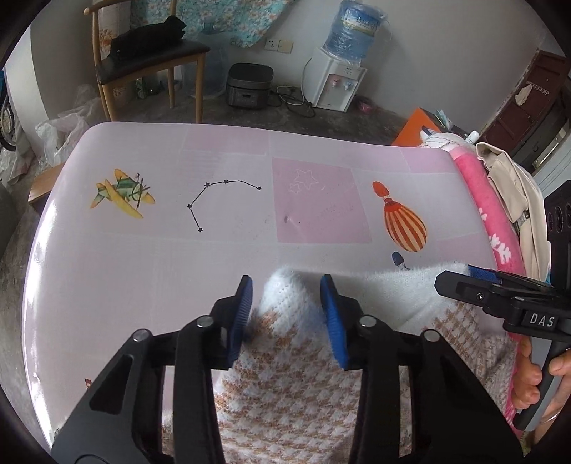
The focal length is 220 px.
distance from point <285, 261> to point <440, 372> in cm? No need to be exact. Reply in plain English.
distance from point <285, 261> to point <440, 372> is roughly 14 centimetres

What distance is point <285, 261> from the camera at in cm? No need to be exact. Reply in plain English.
The range from the camera to point <285, 261> is 17 centimetres.

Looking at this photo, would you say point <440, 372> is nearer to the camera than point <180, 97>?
Yes.

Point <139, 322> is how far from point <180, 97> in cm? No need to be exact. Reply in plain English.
The Euclidean distance from point <180, 97> to point <139, 322> measures 128 centimetres.

